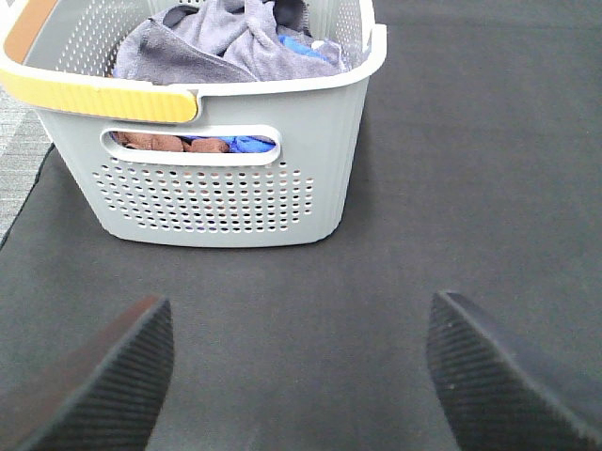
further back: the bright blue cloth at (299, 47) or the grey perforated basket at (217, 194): the bright blue cloth
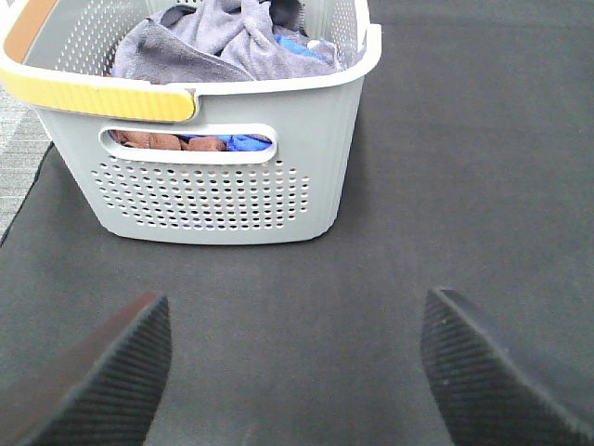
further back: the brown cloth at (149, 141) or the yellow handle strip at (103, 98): the brown cloth
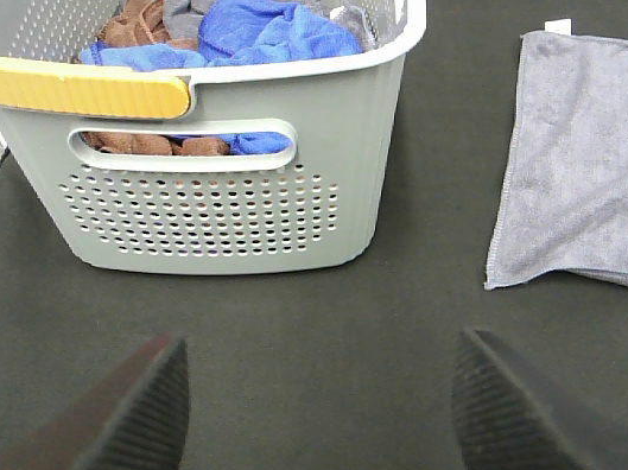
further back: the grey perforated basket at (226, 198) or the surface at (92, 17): the surface at (92, 17)
